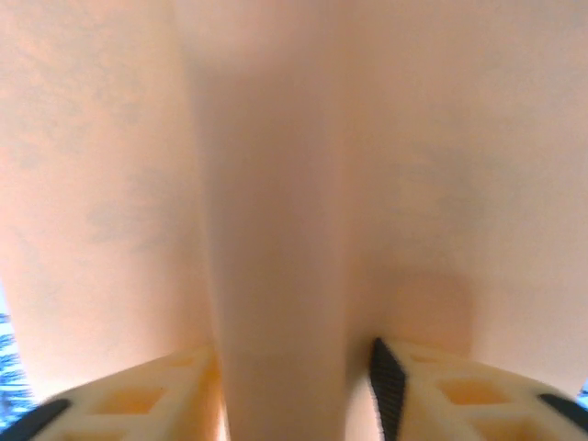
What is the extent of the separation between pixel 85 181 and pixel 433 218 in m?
0.08

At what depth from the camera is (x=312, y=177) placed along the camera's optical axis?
0.262 ft

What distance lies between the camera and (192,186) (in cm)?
8.3

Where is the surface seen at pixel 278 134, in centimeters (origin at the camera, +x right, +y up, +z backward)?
(-0.4, 1.8, -7.7)

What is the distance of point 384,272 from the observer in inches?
3.46

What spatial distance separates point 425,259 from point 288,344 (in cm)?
4.0

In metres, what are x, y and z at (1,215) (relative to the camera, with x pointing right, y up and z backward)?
(-0.074, 0.001, -0.089)

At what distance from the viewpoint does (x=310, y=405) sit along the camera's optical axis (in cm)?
9.2

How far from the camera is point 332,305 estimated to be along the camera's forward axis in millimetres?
88

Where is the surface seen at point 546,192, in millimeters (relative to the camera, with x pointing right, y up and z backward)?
(55, 6, -78)

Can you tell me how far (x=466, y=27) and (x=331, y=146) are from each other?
3.5cm

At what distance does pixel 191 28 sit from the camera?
0.07m

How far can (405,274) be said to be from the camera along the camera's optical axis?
0.288ft

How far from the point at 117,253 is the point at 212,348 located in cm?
3.4

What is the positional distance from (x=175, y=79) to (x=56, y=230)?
0.160 ft

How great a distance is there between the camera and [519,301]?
87 mm

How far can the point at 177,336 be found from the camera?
0.10 metres

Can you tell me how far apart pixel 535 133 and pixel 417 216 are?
0.03 m
